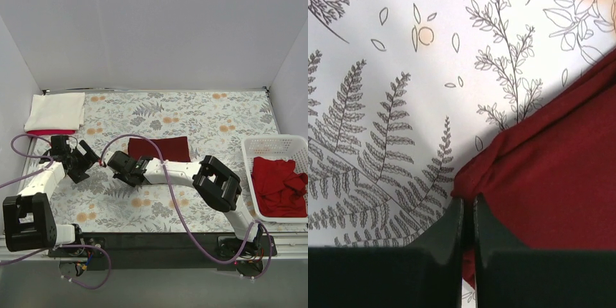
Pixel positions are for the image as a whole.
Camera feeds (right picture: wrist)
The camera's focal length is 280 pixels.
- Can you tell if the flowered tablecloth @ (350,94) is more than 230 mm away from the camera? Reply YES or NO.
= NO
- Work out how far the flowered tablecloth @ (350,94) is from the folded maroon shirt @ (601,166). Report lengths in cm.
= 13.5
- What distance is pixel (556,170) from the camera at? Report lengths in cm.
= 15.0
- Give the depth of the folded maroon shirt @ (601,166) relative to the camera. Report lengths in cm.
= 15.4
